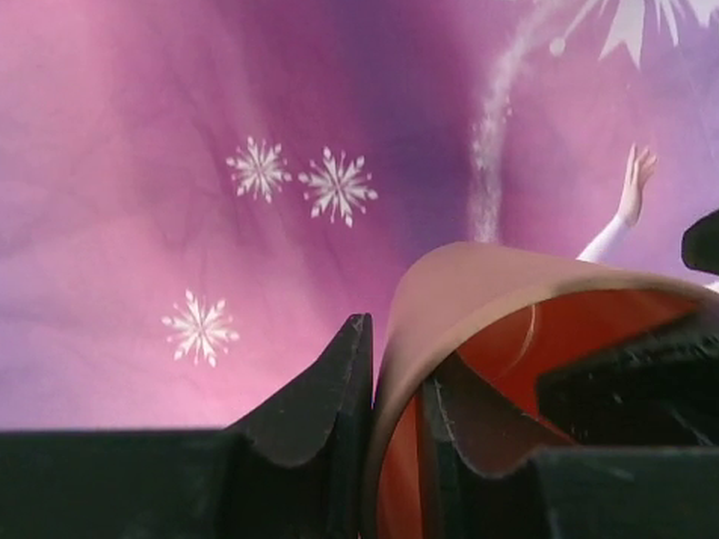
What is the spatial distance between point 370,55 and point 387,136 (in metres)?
0.046

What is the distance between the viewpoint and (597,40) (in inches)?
12.92

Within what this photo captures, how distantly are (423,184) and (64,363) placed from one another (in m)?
0.228

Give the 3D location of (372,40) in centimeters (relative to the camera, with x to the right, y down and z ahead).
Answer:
(0.7, -12.7, 32.3)

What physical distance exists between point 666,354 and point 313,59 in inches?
10.86

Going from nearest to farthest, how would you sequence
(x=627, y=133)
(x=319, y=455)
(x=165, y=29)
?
(x=319, y=455)
(x=165, y=29)
(x=627, y=133)

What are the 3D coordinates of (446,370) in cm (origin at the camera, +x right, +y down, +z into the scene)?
(1.5, 1.8, 10.3)

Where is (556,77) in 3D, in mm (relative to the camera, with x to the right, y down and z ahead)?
(114, -111, 331)

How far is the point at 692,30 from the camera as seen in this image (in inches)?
12.95

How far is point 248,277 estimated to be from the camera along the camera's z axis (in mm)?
338

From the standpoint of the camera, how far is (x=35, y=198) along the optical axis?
0.328m

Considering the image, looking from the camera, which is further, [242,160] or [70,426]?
[70,426]

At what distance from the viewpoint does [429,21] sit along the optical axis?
0.323m

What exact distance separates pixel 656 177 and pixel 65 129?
338mm

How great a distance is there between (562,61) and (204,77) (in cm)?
20.2

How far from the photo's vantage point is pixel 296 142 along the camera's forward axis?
328 millimetres

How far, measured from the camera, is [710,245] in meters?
0.161

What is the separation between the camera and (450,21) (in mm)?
324

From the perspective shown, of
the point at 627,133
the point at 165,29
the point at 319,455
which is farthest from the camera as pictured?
the point at 627,133

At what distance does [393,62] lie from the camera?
32.5cm

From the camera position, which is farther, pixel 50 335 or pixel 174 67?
pixel 50 335
